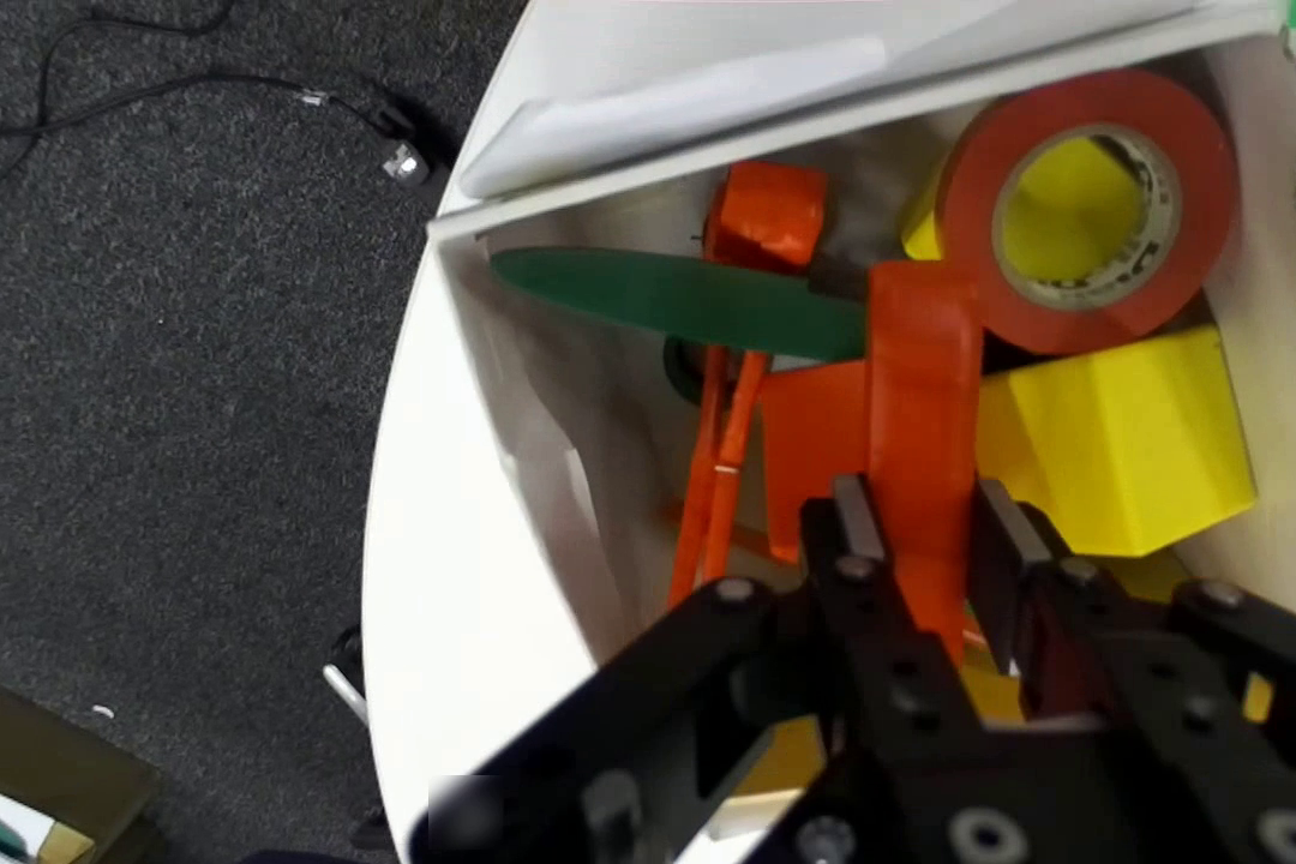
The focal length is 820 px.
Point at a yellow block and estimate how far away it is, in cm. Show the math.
Position in the image: (1107, 424)
Endpoints: (1087, 354), (1134, 556)
Span in pixels = √((1134 − 1087)² + (556 − 354)²) = 207 px
Real span ≈ 4.9 cm
Distance = focal length × real span ÷ span in pixels = 820 × 4.9 ÷ 207 = 19.4 cm
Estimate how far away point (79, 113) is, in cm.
99.0
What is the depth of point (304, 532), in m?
1.221
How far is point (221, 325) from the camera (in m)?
1.093
